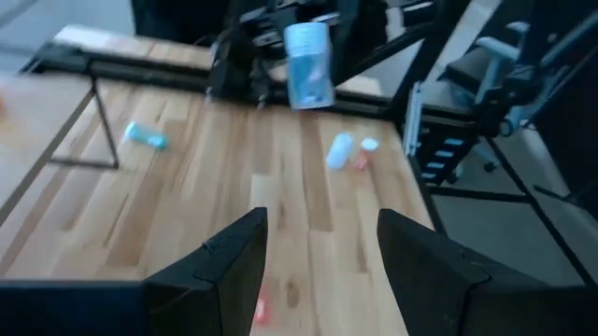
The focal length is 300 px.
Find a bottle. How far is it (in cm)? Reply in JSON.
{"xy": [308, 65], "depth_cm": 21.2}
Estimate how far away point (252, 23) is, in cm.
50.4
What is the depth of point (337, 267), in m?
0.429
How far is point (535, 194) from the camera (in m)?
2.029
